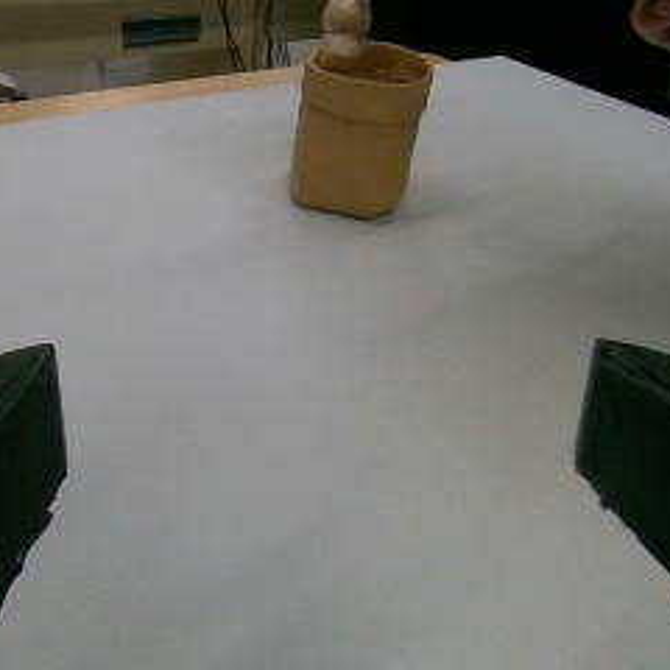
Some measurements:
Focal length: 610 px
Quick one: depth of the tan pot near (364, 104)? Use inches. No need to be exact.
Approximately 12in.

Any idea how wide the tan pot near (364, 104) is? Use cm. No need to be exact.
Approximately 6cm.

